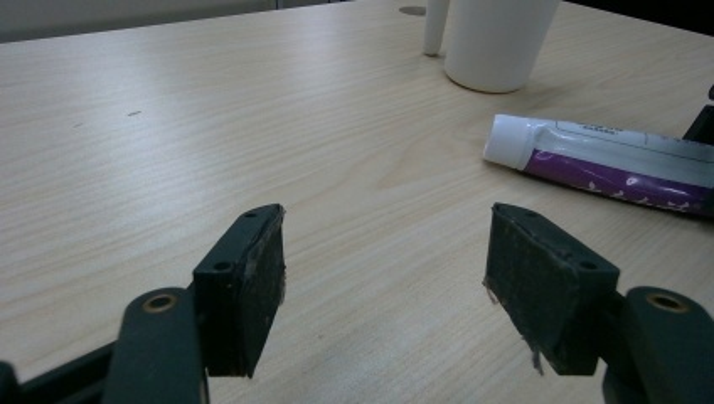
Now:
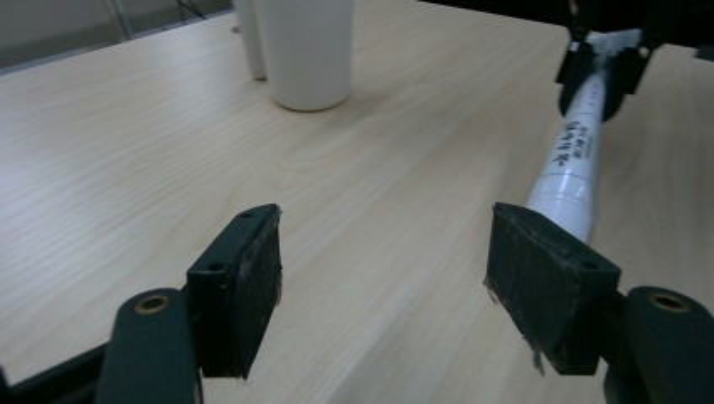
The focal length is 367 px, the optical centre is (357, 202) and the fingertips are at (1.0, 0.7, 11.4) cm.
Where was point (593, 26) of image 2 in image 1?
out of view
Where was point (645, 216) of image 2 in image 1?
out of view
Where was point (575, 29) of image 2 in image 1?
out of view
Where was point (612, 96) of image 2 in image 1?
out of view
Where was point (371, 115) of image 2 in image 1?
[549, 107]
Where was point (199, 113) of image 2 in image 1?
[365, 76]
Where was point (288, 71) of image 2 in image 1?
[473, 50]
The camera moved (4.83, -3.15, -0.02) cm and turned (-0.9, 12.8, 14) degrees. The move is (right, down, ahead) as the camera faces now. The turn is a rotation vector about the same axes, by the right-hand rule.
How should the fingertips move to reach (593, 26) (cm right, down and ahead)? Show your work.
In image 1: out of view, so can't triangulate
Depth by eye ≈ 20.1 cm
Right of the camera ≈ 13.1 cm
Down from the camera ≈ -9.8 cm
Offset = (right, down, depth) − fingertips = (13.1, -9.8, 20.1) − (1.0, 0.7, 11.4) = (12.1, -10.5, 8.7) cm
Between the fingers? no
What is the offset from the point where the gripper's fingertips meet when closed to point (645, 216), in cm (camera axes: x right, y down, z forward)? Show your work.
In image 1: out of view, so can't triangulate
Depth by eye ≈ 21.3 cm
Right of the camera ≈ 17.0 cm
Down from the camera ≈ 0.8 cm
Offset = (right, down, depth) − fingertips = (17.0, 0.8, 21.3) − (1.0, 0.7, 11.4) = (16.0, 0.1, 9.9) cm
Between the fingers? no
